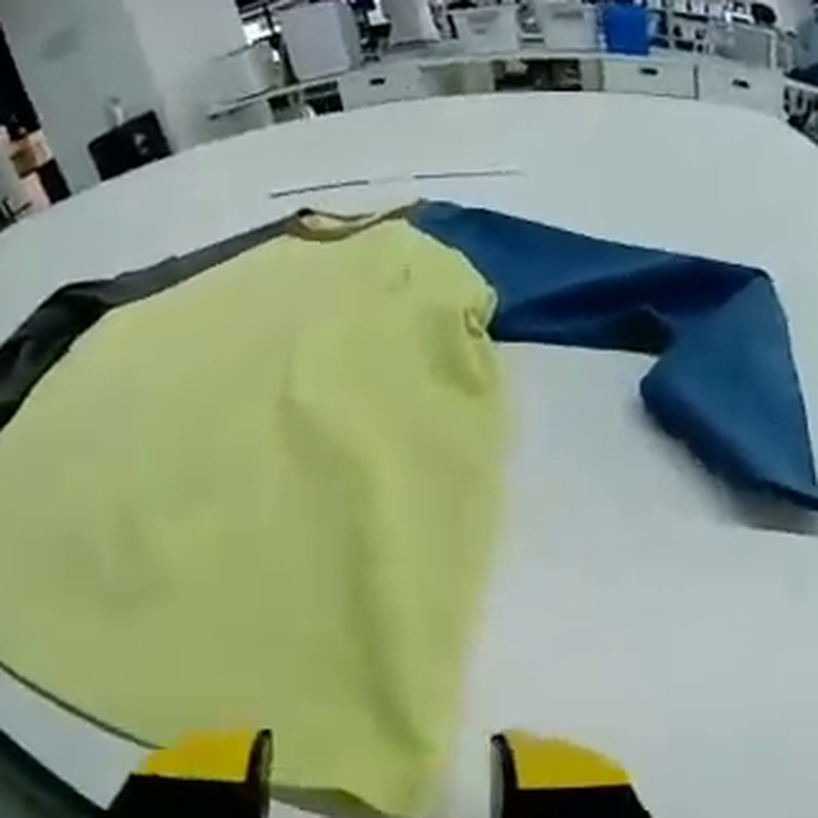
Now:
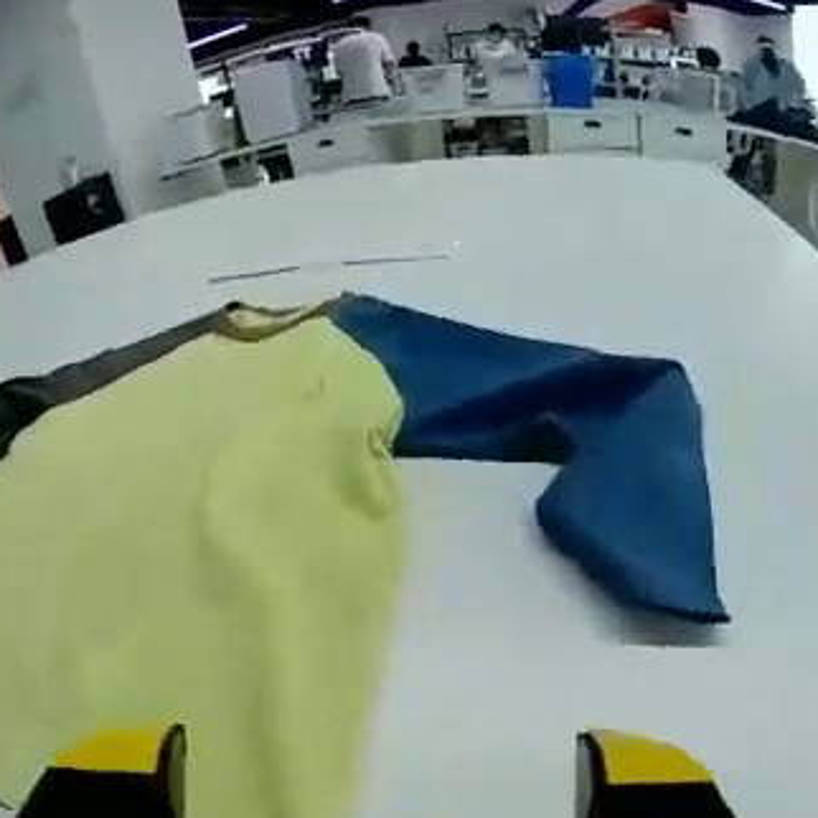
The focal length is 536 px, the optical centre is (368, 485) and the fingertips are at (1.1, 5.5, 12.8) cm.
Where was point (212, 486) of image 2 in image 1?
[297, 369]
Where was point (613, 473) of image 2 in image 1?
[713, 363]
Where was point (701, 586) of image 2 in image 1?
[805, 476]
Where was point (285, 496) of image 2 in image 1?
[377, 376]
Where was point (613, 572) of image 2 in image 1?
[724, 453]
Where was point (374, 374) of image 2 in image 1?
[461, 268]
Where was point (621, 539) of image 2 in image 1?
[728, 424]
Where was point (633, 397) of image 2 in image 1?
[726, 297]
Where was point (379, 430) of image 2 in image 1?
[475, 310]
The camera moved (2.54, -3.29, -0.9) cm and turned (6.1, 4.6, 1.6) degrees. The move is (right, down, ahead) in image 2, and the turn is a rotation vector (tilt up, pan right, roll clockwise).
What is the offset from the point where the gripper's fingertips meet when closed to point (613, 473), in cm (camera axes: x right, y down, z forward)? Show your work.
Match in image 1: (713, 363)
Lens distortion: too large to triangulate
Depth: about 23.4 cm
Right of the camera: about 11.5 cm
Down from the camera: about -0.5 cm
Offset = (right, down, depth) - fingertips = (11.5, -0.5, 23.4) - (1.1, 5.5, 12.8) = (10.4, -6.0, 10.6) cm
Between the fingers? no
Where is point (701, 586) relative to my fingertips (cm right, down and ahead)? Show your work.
Match in image 1: (805, 476)
Lens distortion: too large to triangulate
Depth: about 18.8 cm
Right of the camera: about 13.8 cm
Down from the camera: about 4.2 cm
Offset = (right, down, depth) - fingertips = (13.8, 4.2, 18.8) - (1.1, 5.5, 12.8) = (12.7, -1.3, 6.0) cm
Between the fingers? no
